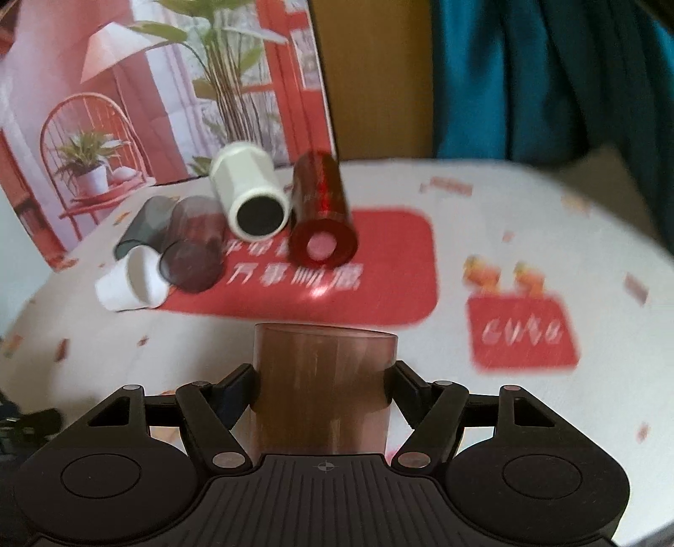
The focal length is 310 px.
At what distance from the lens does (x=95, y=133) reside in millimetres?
591

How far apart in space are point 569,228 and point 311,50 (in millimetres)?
574

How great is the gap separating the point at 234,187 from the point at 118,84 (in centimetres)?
60.2

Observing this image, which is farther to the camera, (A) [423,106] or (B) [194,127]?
(B) [194,127]

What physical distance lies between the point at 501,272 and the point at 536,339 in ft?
0.249

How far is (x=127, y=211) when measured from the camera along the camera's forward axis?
505 millimetres

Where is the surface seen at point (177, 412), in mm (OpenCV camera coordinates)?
(-44, 35, 81)

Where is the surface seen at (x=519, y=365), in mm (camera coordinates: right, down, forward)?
(137, 51, 188)

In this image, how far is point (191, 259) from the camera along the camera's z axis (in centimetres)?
27.0

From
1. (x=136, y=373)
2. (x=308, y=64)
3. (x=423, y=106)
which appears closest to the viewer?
(x=136, y=373)

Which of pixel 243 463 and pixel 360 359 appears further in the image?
pixel 360 359

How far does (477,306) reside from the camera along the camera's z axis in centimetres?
23.1

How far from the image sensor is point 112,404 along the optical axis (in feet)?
0.234

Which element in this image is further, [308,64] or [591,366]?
[308,64]

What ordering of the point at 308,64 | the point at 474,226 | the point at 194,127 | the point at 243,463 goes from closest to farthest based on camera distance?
the point at 243,463, the point at 474,226, the point at 308,64, the point at 194,127

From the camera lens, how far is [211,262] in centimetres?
27.7

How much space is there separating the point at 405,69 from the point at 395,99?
0.063 meters

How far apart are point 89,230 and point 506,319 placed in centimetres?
113.5

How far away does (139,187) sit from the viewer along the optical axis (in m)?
0.729

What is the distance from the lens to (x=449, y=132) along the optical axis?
40.1cm

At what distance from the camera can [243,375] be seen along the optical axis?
0.375 ft

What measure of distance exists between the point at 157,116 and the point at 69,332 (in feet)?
1.884

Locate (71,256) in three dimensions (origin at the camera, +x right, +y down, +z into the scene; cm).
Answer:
(-46.5, -6.7, 43.2)
